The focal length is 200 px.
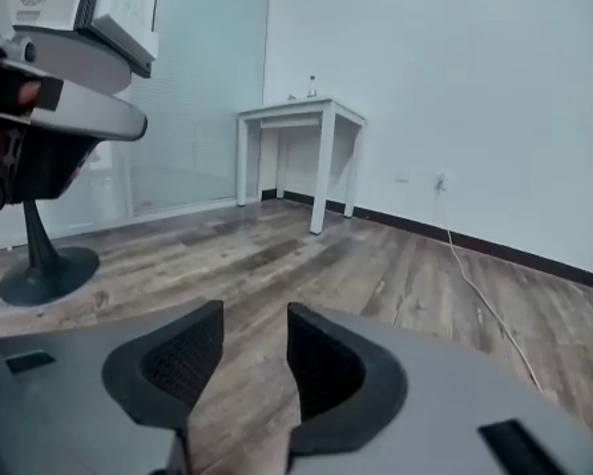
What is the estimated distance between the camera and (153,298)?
51.9 centimetres

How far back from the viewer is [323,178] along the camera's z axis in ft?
3.467

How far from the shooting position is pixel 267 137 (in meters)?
1.641

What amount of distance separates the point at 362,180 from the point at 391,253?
0.666m

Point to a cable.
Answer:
[479,292]

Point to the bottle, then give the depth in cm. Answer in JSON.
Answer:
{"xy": [311, 88], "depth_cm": 113.7}

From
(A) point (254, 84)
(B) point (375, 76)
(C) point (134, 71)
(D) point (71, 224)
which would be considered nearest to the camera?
(C) point (134, 71)

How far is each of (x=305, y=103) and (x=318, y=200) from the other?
54.7 centimetres

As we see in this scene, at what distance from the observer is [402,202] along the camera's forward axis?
4.486 feet

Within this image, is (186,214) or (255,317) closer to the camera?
(255,317)

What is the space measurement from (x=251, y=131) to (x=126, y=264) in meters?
1.344

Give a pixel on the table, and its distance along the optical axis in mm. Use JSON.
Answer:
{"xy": [314, 117], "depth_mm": 1025}

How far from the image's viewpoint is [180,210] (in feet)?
3.978

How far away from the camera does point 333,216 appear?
1565 mm

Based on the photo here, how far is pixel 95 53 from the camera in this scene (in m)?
0.199

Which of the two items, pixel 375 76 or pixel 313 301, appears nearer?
pixel 313 301

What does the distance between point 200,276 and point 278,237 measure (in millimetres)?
499

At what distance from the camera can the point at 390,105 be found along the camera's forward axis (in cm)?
118.6

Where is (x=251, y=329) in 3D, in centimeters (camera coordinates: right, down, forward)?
(-11.0, 24.5, 51.1)

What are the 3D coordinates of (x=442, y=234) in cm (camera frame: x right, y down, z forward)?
(98.0, 0.9, 126.4)
